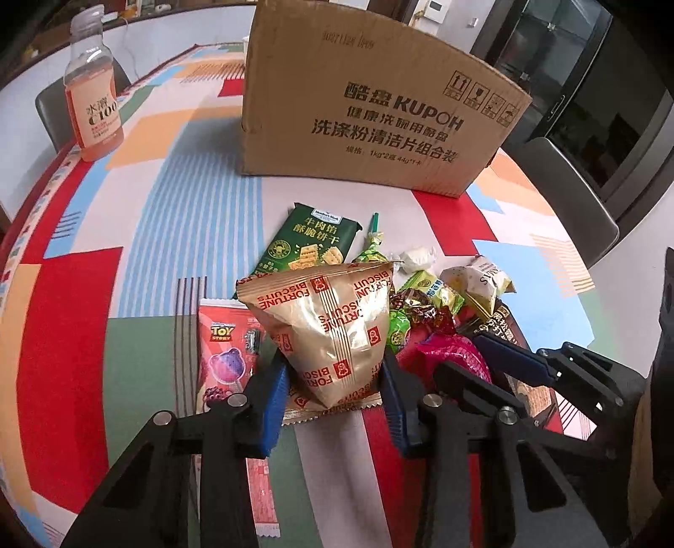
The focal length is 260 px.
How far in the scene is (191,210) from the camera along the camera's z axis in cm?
16.8

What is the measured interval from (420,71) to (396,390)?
0.633 feet

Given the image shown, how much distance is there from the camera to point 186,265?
14.6 cm

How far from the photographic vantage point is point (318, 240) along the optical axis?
0.16 m

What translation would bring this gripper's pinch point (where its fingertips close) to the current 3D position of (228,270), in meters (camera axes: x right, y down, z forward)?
(-0.066, -0.045, 0.021)

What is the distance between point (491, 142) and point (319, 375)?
24.4 cm

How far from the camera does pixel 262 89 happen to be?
0.13 m

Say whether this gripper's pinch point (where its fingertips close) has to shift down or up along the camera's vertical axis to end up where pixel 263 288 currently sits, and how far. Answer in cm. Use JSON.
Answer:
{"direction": "up", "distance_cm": 3.4}

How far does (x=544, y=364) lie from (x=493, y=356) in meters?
0.04

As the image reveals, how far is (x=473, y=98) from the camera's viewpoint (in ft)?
0.46

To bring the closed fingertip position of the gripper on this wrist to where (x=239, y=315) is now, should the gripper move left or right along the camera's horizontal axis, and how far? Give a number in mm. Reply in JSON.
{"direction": "left", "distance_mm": 50}

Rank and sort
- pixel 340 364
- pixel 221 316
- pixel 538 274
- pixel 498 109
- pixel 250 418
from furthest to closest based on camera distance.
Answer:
pixel 538 274, pixel 498 109, pixel 221 316, pixel 340 364, pixel 250 418

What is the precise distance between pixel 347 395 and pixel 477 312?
0.393 ft

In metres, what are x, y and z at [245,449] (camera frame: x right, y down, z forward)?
(-0.026, 0.048, 0.062)

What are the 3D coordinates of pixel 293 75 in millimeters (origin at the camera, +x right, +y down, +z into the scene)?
(-26, -135, 123)

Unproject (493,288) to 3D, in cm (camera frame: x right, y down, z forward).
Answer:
(11.4, 0.1, 16.0)

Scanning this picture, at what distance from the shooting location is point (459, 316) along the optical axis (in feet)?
0.57

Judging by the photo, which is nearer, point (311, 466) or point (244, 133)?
point (311, 466)

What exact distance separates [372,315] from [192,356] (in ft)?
0.32

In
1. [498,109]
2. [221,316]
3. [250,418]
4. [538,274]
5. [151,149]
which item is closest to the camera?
[250,418]

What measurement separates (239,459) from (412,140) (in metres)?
0.23

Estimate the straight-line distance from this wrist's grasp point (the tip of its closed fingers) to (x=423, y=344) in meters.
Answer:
0.06

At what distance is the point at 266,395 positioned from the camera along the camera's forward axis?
0.08 m

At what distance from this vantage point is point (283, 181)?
20.3cm

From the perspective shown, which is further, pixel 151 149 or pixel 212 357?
pixel 151 149

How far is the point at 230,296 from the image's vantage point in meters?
0.14

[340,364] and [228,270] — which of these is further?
[228,270]
